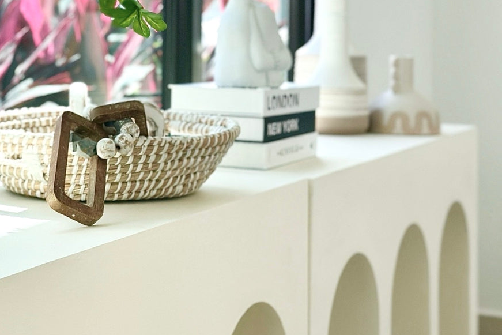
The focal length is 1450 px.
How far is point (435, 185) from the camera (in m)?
2.467
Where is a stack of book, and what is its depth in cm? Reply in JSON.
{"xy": [259, 119], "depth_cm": 205.2}
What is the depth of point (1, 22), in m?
2.134
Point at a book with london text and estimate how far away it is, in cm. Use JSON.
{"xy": [243, 99], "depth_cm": 207.4}
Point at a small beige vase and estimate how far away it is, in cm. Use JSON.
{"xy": [403, 105], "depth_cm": 253.7}
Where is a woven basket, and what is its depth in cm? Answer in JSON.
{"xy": [125, 174], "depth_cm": 171.7}
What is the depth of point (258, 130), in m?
2.043
